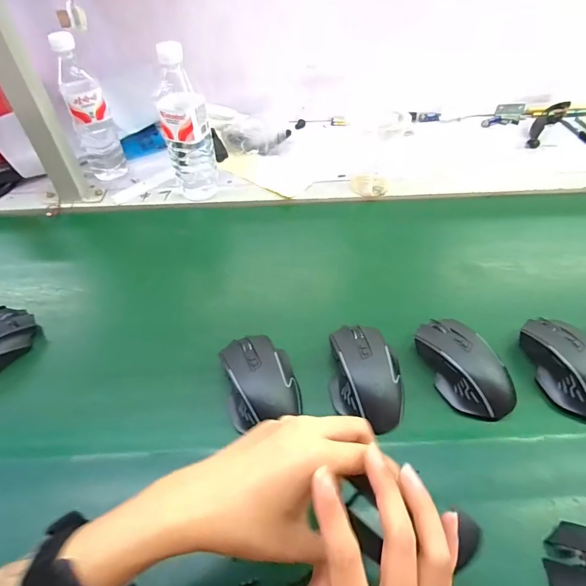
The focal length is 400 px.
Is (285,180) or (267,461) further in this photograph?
(285,180)

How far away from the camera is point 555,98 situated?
2.793 ft

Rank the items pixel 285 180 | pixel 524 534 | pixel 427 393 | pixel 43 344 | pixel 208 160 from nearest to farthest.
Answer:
pixel 524 534
pixel 427 393
pixel 43 344
pixel 208 160
pixel 285 180

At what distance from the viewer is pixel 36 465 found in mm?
396

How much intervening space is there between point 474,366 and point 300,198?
38.1cm

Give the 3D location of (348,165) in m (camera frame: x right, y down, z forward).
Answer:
(0.102, -0.234, 0.724)

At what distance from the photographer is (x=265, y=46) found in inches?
29.67

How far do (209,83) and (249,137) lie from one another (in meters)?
0.155

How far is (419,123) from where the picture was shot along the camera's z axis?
0.835 metres

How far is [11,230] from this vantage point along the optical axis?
0.652m

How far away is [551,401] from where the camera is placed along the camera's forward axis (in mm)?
425

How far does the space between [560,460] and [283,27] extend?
795 millimetres

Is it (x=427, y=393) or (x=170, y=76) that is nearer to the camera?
(x=427, y=393)

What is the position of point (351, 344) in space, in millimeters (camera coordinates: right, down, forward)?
(61, 54, 423)

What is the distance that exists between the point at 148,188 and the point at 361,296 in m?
0.483

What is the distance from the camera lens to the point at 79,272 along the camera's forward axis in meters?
0.602

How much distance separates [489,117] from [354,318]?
0.517 metres

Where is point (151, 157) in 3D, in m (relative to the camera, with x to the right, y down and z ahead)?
(-0.281, -0.269, 0.778)

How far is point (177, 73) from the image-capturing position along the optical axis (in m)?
0.531

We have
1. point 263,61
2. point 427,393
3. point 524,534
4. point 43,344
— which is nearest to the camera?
point 524,534

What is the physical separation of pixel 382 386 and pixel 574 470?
0.187m

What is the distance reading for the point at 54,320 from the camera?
1.682 ft

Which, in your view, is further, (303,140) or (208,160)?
(303,140)
